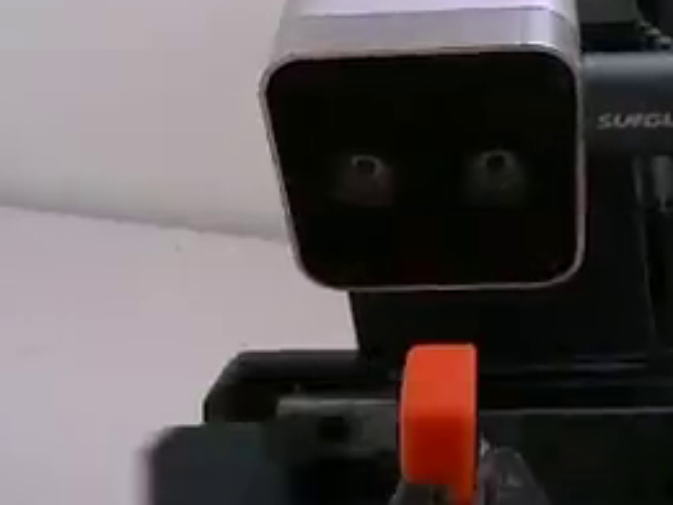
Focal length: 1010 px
lens-to-spot at <146, 221> distance (metres): 0.987
lens-to-orange-red block at <438, 413> distance (metres): 0.076
the spot at <586, 482> camera distance (metres): 0.156
farther one between the spot at <518, 1> and the spot at <231, 394>: spot at <231, 394>
distance the spot at <229, 428> to the spot at <586, 482> (metres): 0.055
depth reading for the spot at <229, 428> (metres): 0.157
